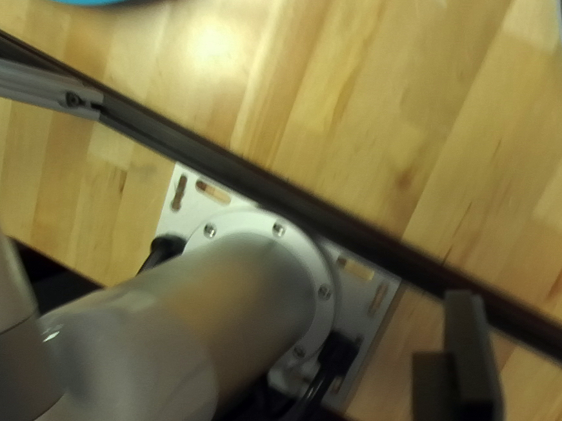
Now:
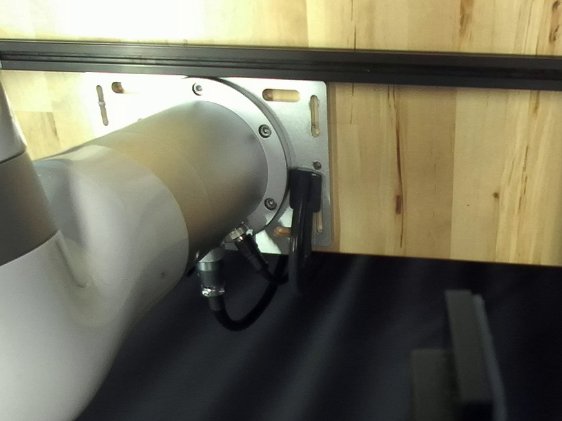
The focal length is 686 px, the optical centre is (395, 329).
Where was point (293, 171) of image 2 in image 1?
[335, 334]
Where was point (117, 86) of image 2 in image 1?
[201, 185]
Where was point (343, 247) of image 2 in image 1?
[350, 412]
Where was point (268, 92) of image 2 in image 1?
[342, 260]
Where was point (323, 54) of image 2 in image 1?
[410, 254]
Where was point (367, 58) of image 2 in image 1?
[448, 277]
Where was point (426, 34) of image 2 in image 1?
[515, 281]
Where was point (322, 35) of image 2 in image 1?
[419, 236]
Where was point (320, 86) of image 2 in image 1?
[395, 279]
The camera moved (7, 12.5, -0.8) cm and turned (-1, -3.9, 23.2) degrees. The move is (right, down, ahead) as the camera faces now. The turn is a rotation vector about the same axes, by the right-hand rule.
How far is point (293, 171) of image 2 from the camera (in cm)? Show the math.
Match in image 1: (335, 334)
Lens distortion: small
Without the rotation = (335, 334) rotated by (1, 3.9, -23.2) degrees = (385, 336)
Shift in y = 336 - 171 = 165 px
Pixels from centre = 336 - 329 = 7 px
Depth = (focal length · move down - pixels from centre · move ahead) / shift = (686 · 12.5 - 7 · (-0.8)) / 165 = (8575 - (-5.6)) / 165 = 8580.6 / 165 = 52.0 cm
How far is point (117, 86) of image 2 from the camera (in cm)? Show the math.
Match in image 1: (201, 185)
Lens distortion: small
Without the rotation = (201, 185) rotated by (1, 3.9, -23.2) degrees = (206, 253)
Shift in y = 253 - 86 = 167 px
Pixels from centre = 253 - 329 = -76 px
Depth = (focal length · move down - pixels from centre · move ahead) / shift = (686 · 12.5 - (-76) · (-0.8)) / 167 = (8575 - 60.8) / 167 = 8514.2 / 167 = 51.0 cm
